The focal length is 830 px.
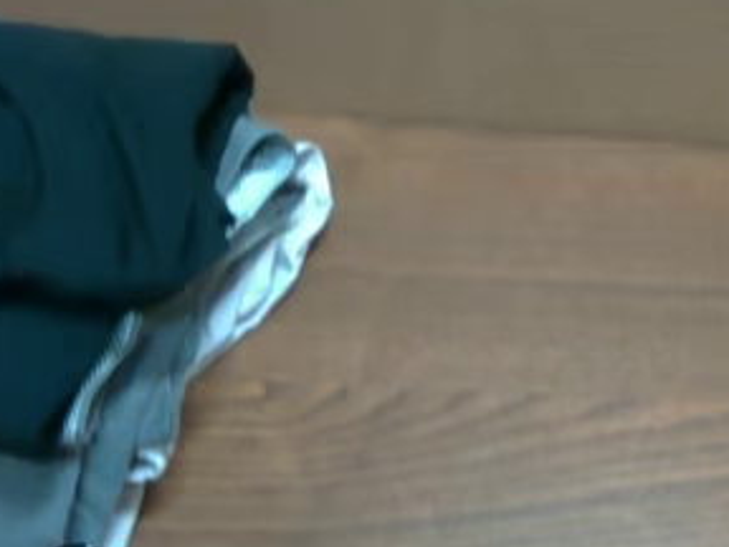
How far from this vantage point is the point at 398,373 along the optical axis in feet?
1.375

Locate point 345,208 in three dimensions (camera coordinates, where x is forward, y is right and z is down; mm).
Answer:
(522, -9, -40)

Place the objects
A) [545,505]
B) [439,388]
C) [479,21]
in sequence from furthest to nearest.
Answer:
1. [479,21]
2. [439,388]
3. [545,505]

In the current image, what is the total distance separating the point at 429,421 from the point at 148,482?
0.127m

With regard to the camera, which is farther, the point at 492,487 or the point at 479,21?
the point at 479,21

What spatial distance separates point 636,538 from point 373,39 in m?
0.369

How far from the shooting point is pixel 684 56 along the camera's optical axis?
55.2cm

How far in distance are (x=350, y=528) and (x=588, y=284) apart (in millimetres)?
209

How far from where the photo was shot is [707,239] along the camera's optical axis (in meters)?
0.506

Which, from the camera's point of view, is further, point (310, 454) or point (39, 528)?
point (310, 454)

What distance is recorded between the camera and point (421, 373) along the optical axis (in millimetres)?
419

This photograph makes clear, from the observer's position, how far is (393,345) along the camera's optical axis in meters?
0.435

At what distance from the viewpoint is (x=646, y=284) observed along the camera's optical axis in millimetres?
473

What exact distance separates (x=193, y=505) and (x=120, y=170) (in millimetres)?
142

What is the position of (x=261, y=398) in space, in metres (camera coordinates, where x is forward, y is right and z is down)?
(0.408, -0.047, 0.060)

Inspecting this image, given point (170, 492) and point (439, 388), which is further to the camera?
point (439, 388)

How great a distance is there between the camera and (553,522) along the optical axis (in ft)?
1.159

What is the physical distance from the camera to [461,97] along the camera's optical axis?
1.931 ft

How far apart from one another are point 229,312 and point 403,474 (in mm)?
120

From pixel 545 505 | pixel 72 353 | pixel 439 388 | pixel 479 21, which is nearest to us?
pixel 72 353

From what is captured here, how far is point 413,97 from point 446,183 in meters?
0.082

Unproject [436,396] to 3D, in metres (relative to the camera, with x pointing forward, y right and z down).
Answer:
(0.409, 0.037, 0.061)

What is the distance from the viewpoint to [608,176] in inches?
22.01
